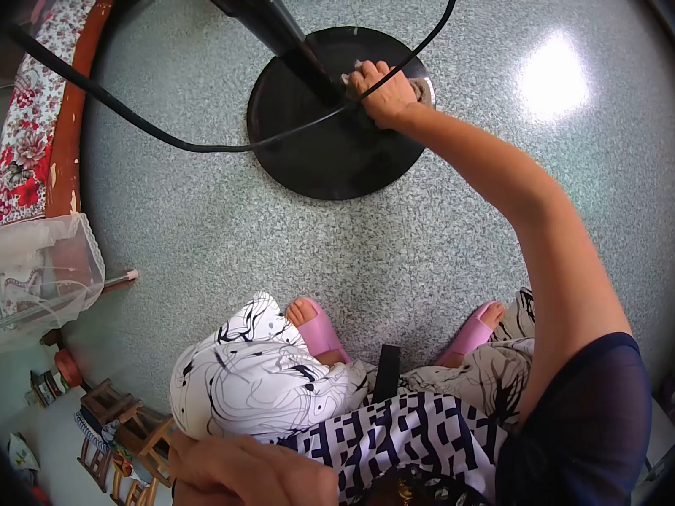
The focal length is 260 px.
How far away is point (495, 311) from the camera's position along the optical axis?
16.82 inches

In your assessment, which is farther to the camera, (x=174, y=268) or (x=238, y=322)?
(x=174, y=268)

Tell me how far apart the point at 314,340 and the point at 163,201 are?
54.5cm

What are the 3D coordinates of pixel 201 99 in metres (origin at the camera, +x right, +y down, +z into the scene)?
(-0.348, -0.387, 0.510)

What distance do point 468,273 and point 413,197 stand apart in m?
0.183

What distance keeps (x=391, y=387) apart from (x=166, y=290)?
679 millimetres

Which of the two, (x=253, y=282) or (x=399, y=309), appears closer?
(x=399, y=309)

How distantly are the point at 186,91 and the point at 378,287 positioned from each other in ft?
2.309

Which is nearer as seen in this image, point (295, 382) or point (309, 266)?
point (295, 382)

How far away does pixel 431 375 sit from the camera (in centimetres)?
32.4

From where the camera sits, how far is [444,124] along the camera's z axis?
25.9 cm

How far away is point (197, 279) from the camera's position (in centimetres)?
61.1

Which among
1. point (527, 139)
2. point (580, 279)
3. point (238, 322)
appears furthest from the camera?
point (527, 139)

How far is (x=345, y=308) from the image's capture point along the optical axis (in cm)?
52.6

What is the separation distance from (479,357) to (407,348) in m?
0.314

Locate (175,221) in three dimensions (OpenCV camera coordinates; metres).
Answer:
(-0.435, -0.081, 0.595)

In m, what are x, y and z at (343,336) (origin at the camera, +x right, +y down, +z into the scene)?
(0.012, 0.180, 0.542)

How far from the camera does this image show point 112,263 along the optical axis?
730 millimetres

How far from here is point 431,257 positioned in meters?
0.466

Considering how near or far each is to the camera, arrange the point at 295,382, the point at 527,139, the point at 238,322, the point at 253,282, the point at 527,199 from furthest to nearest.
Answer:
1. the point at 253,282
2. the point at 527,139
3. the point at 238,322
4. the point at 295,382
5. the point at 527,199

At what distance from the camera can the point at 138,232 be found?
2.147 feet

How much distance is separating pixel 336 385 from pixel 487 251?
1.202 feet

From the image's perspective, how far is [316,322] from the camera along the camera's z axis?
20.00 inches
